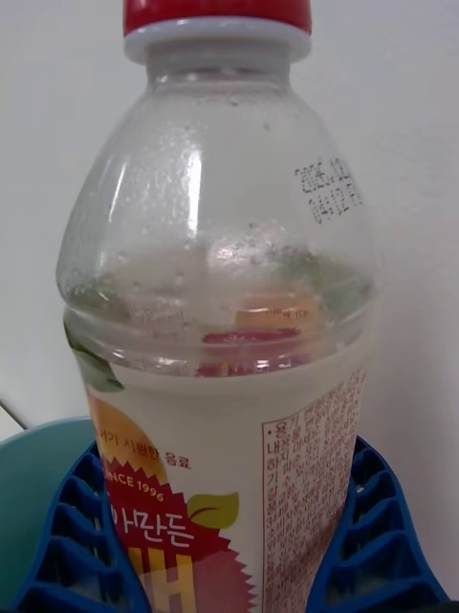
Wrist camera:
Out of the point at (16, 317) and the point at (17, 107), which one is the farther away?
Answer: My answer is the point at (16, 317).
Camera-wise, the point at (29, 329) or the point at (21, 84), which is closer?
Answer: It looks like the point at (21, 84) is nearer.
Estimate the camera's range to the point at (33, 126). (in cm)
Answer: Estimated at 31 centimeters.
Does the point at (26, 52) sit beyond the 70 centimeters mark from the camera? (Y/N)
Answer: N.
Camera distance of the point at (23, 276)? (in cm)
Answer: Around 43 centimeters.
For the log: distance between the point at (33, 126) and the point at (29, 329)? (in cm)
Answer: They're about 26 centimeters apart.
I'm wondering how far the point at (26, 52) is from the point at (17, 107). (in cm)
Answer: About 5 centimeters apart.
